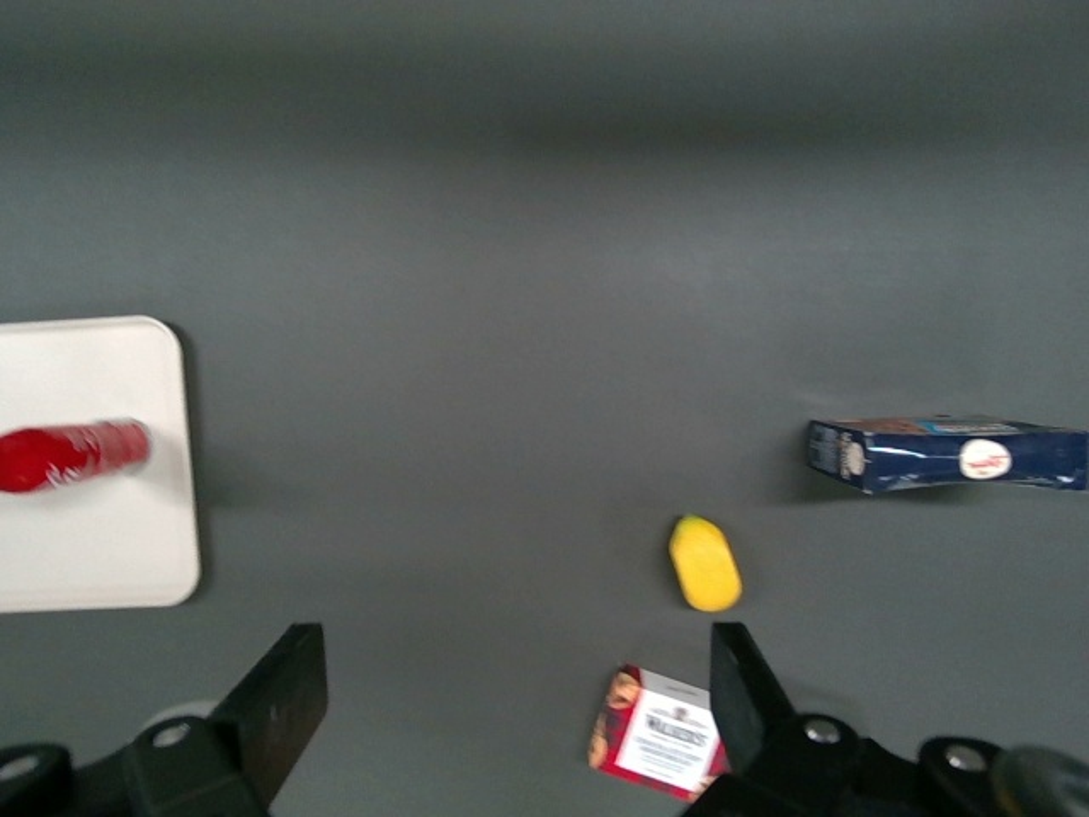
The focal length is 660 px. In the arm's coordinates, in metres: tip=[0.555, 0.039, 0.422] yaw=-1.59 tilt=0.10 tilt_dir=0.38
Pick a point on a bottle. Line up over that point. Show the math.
Bottle: pixel (43, 458)
Spot straight below the gripper: (564, 454)
Gap right in the image ≈ -0.354 m
Gap up in the image ≈ 0.018 m
Image right, in the arm's axes = (cos(yaw), sin(yaw)) = (cos(-1.59), sin(-1.59)) = (-0.019, -1.000)
Image up, in the arm's axes = (-sin(yaw), cos(yaw)) = (1.000, -0.019)
Move = gap right × image right + gap up × image up = -0.354 × (-0.019, -1.000) + 0.018 × (1.000, -0.019) = (0.025, 0.354) m
Target = tip + move = (0.555, 0.039) + (0.025, 0.354) = (0.580, 0.393) m
Length of the move = √(0.025² + 0.354²) = 0.355 m
Lined up before moving (within 0.02 m)? 0.355 ≥ 0.02, so no
